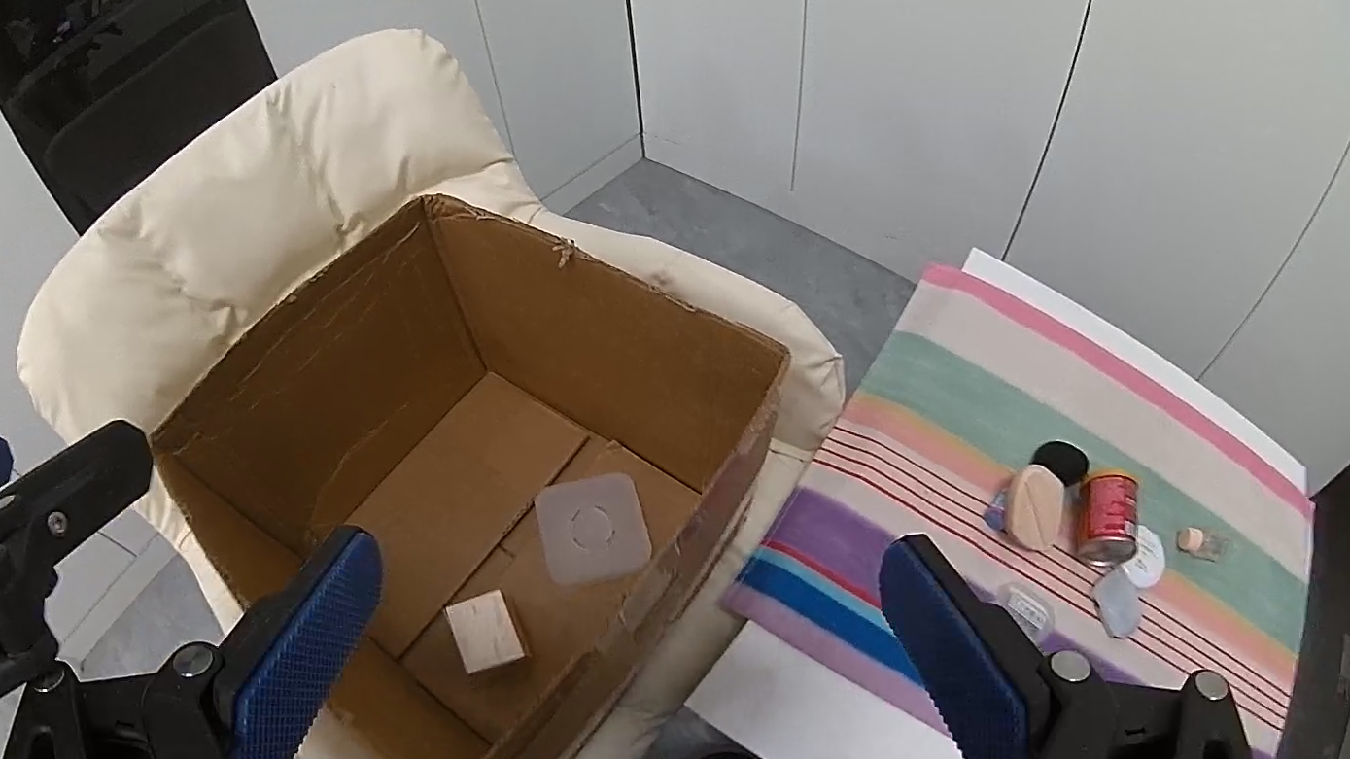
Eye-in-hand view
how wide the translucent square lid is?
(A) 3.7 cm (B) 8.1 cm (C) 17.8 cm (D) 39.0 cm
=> B
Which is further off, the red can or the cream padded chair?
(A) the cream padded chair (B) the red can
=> A
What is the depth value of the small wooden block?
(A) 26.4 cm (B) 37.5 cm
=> B
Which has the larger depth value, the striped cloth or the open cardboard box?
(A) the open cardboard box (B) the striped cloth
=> B
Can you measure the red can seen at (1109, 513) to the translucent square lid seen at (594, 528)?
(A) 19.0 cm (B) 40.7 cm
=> B
